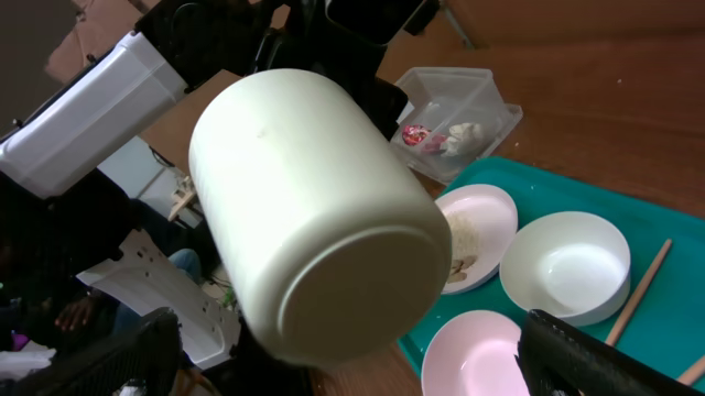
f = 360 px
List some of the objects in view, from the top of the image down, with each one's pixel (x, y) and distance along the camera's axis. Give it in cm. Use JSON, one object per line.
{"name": "clear plastic container", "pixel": [466, 116], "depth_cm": 58.7}
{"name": "white bowl", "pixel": [492, 213], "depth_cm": 50.9}
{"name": "white bowl", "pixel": [573, 267], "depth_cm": 38.0}
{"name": "wooden stick", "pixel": [631, 305], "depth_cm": 32.4}
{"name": "green tray", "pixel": [665, 333], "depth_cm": 29.7}
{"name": "pink plate", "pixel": [474, 353], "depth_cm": 38.4}

